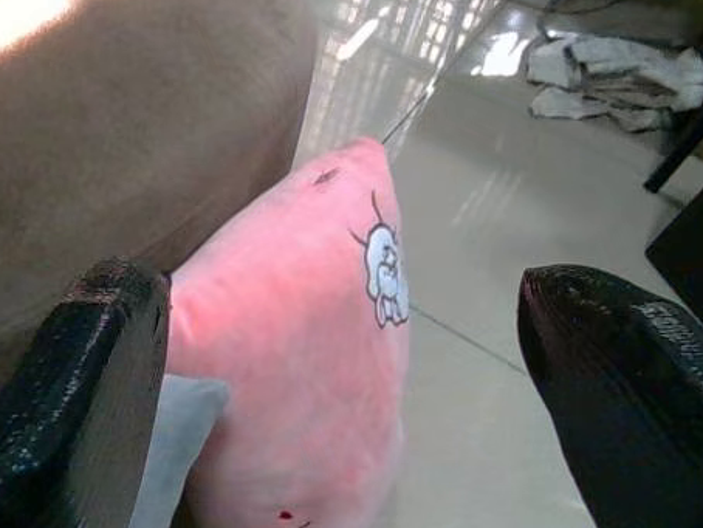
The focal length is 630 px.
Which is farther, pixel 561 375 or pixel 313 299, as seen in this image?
pixel 313 299

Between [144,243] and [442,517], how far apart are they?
18.74 inches

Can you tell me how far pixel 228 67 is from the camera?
0.45 metres

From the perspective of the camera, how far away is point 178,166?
15.64 inches

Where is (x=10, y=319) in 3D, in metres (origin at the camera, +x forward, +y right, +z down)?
(0.316, -0.178, 0.029)

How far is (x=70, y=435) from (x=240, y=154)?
40.2cm

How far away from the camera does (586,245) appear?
103.5 cm

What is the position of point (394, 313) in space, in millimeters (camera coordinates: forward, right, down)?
(479, 30, 37)

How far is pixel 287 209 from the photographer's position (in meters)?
0.43

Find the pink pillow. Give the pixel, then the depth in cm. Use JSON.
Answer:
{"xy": [298, 338], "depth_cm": 40.0}

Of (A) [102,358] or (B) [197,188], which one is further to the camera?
(B) [197,188]

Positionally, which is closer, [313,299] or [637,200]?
[313,299]

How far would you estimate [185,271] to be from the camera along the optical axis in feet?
1.23

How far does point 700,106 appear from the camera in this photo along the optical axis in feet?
4.01

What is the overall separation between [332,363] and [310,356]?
0.074 ft

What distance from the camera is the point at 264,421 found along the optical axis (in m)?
0.41

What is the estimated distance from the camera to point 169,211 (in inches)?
15.48
